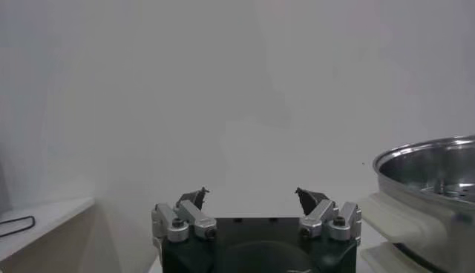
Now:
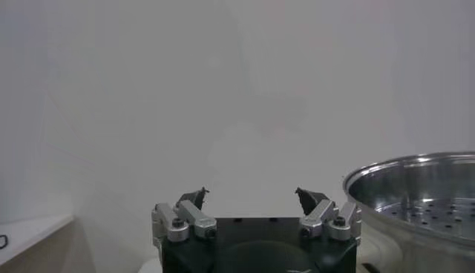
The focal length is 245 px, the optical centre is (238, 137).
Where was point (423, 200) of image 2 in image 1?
[459, 185]
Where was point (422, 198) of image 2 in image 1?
[458, 183]
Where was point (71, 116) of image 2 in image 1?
[91, 101]
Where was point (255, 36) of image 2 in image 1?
[275, 18]
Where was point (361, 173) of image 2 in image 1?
[392, 154]
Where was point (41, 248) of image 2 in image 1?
[65, 229]
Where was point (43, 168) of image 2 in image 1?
[65, 152]
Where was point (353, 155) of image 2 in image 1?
[377, 142]
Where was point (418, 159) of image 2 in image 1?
[455, 142]
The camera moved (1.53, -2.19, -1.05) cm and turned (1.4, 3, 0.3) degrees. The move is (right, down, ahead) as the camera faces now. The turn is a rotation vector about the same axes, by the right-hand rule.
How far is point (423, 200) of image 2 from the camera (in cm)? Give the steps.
In image 1: (459, 185)
Lens distortion: small
Without the rotation = (459, 185) rotated by (-1.4, -3, -0.3) degrees = (438, 188)
Parallax in x = 438 − 423 = 15 px
Pixels from centre = 438 − 238 = 200 px
Depth = (focal length × move right − pixels from centre × move ahead) ÷ parallax = (245 × 1.53 − 200 × (-1.05)) ÷ 15 = (374.85 − (-210)) ÷ 15 = 584.85 ÷ 15 = 39.0 cm
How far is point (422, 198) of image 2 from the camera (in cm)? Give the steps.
In image 1: (458, 183)
Lens distortion: small
Without the rotation = (458, 183) rotated by (-1.4, -3, -0.3) degrees = (437, 186)
Parallax in x = 437 − 422 = 15 px
Pixels from centre = 437 − 238 = 199 px
Depth = (focal length × move right − pixels from centre × move ahead) ÷ parallax = (245 × 1.53 − 199 × (-1.05)) ÷ 15 = (374.85 − (-208.95)) ÷ 15 = 583.8 ÷ 15 = 38.9 cm
